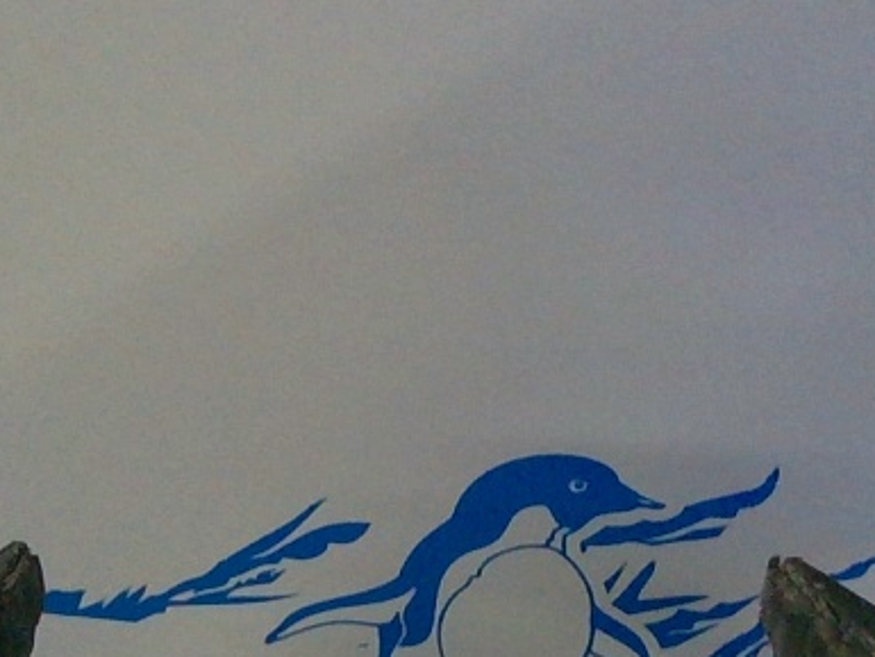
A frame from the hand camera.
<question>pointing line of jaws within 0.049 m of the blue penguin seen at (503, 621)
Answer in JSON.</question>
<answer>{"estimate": false}</answer>
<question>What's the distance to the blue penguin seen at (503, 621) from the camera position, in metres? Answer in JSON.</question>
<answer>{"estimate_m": 0.243}</answer>
